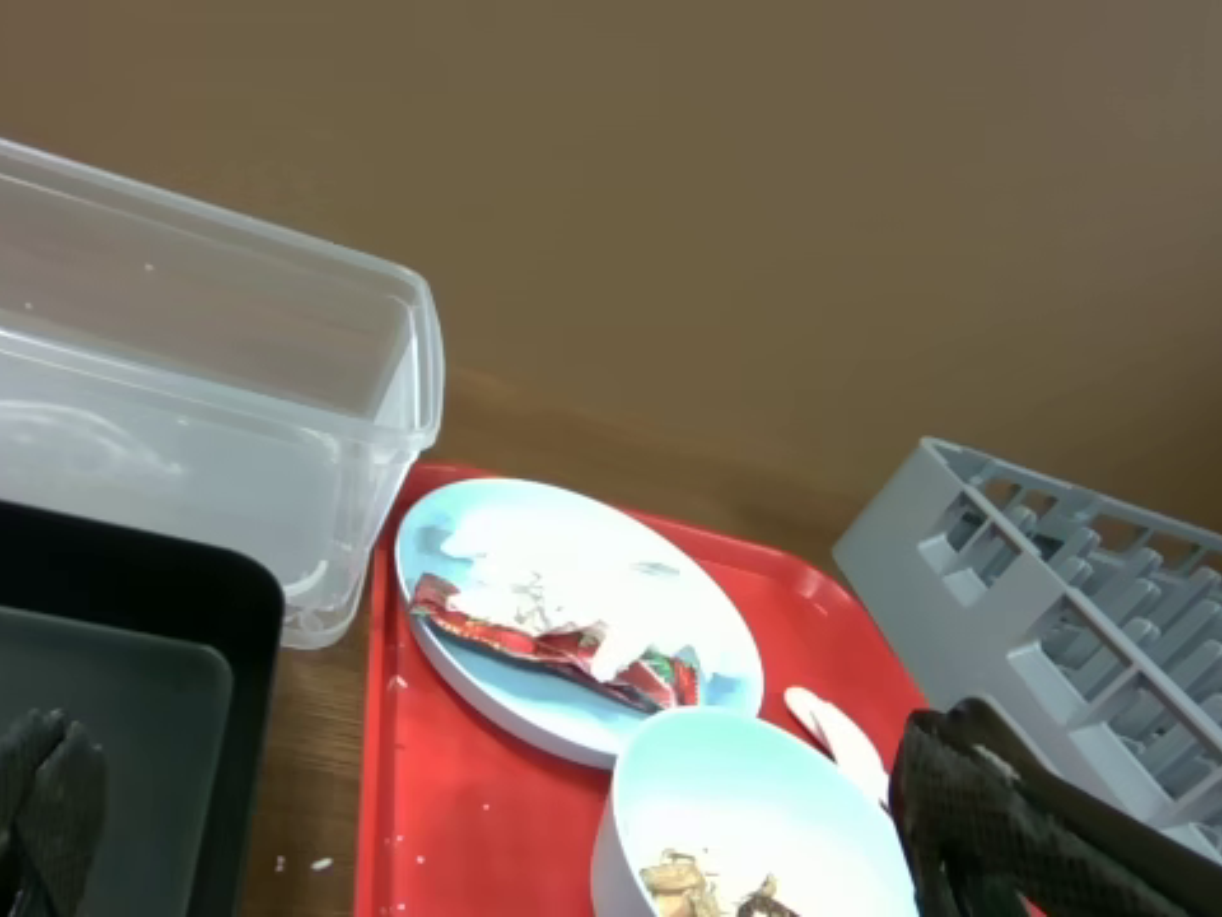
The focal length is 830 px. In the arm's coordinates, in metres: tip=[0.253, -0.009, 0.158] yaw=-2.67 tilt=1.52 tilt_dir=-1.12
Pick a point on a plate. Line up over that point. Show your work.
Plate: pixel (696, 607)
Where the gripper would land: below the image
Gap right in the image ~ 0.164 m
Gap up in the image ~ 0.270 m
Image right, in the arm's axes = (cos(yaw), sin(yaw)) = (cos(-2.67), sin(-2.67)) = (-0.891, -0.454)
Image up, in the arm's axes = (-sin(yaw), cos(yaw)) = (0.454, -0.891)
Move = gap right * image right + gap up * image up = 0.164 * (-0.891, -0.454) + 0.270 * (0.454, -0.891) = (-0.024, -0.315) m
New position = tip + move = (0.253, -0.009) + (-0.024, -0.315) = (0.229, -0.324) m
Distance to move = sqrt((-0.024)**2 + (-0.315)**2) = 0.316 m
Lined up to begin with (within 0.02 m)? 0.316 >= 0.02, so no
